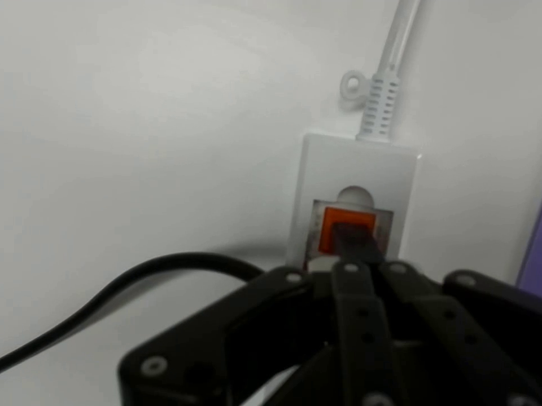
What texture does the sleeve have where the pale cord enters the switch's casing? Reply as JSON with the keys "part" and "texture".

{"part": "cord sleeve", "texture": "ribbed"}

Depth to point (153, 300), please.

Roughly 22.4 cm.

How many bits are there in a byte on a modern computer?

Eight bits

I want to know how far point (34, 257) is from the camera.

Roughly 22.6 cm.

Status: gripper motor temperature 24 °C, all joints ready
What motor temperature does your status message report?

24 °C

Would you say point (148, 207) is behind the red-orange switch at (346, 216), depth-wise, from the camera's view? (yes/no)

Yes.

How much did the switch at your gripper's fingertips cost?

I can't tell its price from this photo.

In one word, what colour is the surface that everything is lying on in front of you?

White

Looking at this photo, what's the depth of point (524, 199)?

Roughly 20.1 cm.

